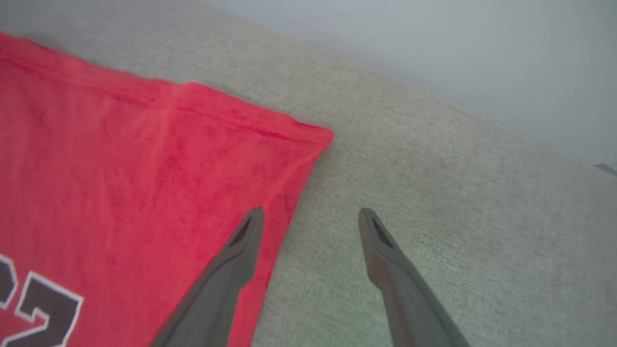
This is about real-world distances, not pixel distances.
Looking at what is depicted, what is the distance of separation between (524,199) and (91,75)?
368 mm

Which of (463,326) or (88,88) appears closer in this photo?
(463,326)

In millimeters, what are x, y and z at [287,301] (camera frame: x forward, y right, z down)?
(147, -12, 80)

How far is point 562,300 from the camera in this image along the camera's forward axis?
0.156 meters

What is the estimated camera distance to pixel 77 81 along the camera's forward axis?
0.642 ft

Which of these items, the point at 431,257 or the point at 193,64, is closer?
the point at 431,257

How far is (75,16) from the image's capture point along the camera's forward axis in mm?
217

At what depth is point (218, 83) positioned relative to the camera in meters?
0.195

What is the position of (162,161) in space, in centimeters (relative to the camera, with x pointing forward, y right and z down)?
(17.3, -10.6, -0.8)

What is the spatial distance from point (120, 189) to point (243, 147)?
0.093m

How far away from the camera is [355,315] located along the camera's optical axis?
0.147 meters

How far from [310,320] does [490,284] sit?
12.4cm

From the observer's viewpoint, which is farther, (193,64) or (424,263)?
(193,64)

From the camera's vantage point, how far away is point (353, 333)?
0.144 metres

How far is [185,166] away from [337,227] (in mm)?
119

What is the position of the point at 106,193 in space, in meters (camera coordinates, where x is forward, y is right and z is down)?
(0.169, -0.146, 0.015)

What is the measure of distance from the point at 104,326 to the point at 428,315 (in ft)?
0.621

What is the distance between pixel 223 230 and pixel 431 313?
0.428 ft

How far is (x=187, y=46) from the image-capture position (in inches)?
8.16

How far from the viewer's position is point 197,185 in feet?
0.561

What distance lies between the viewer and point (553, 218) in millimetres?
171
